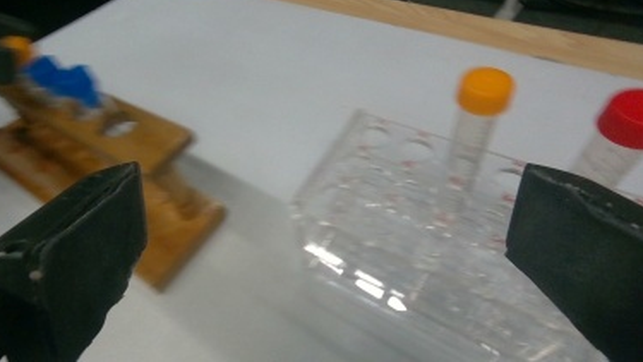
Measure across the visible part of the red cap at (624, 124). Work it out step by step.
Real size ~ 2.0 cm
Endpoints: (624, 91), (624, 146)
Size in pixels = 146 - 91 = 55 px
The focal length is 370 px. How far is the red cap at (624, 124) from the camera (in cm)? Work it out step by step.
Distance from the camera = focal length * real size / size in pixels = 370 * 2.0 / 55 = 13.5 cm
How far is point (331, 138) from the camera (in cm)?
30.9
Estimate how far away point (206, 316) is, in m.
0.22
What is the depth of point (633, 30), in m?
1.37
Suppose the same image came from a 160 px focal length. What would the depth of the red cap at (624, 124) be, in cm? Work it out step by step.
Distance from the camera = focal length * real size / size in pixels = 160 * 2.0 / 55 = 5.8 cm
